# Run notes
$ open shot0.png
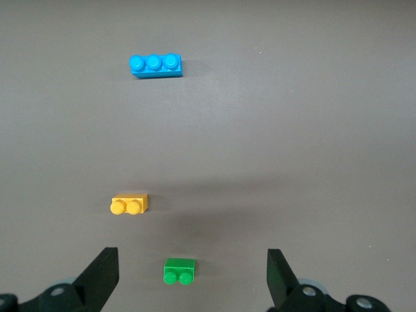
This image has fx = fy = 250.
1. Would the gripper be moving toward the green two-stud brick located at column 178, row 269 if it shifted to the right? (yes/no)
No.
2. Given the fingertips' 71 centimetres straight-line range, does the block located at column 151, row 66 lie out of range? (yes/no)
No.
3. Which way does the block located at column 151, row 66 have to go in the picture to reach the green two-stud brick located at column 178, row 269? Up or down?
Down.
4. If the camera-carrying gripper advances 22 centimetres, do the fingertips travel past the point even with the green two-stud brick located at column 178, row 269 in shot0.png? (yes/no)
No.
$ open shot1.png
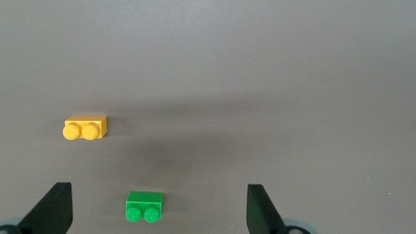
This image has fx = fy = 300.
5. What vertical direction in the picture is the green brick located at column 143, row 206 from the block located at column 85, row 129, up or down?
Down.
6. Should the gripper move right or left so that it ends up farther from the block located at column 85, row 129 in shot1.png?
Right.
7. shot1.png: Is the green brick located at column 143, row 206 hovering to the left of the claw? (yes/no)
Yes.
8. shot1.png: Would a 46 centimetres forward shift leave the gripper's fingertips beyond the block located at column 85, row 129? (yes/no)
Yes.
